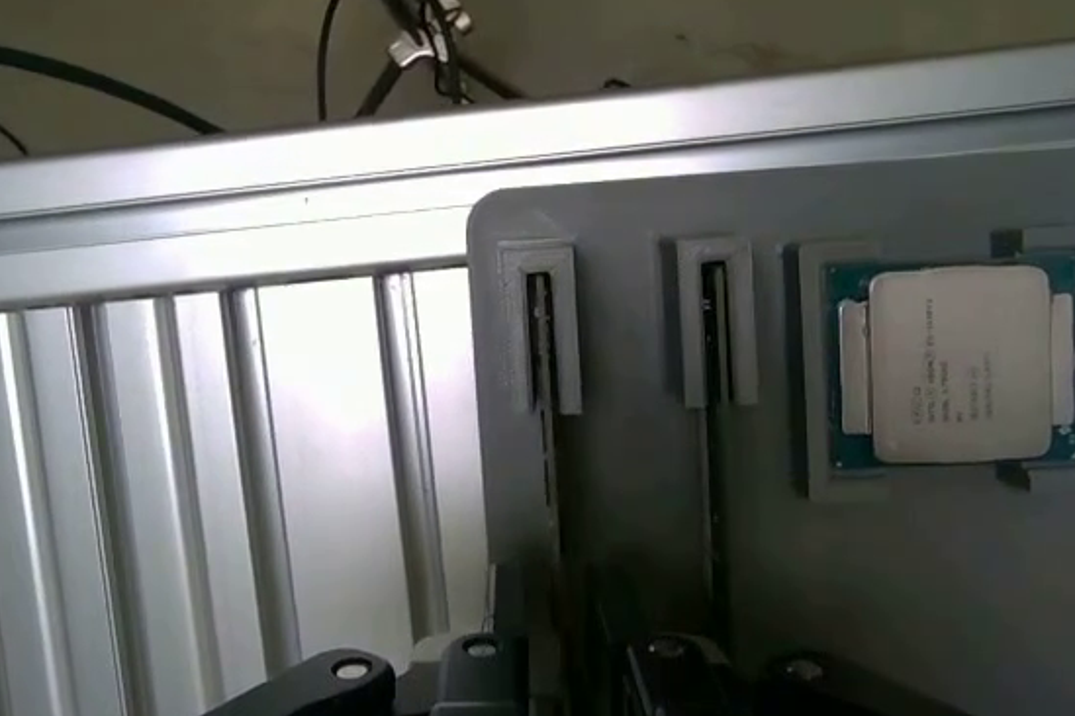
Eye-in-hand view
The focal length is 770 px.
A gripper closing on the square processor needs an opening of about 51 mm.
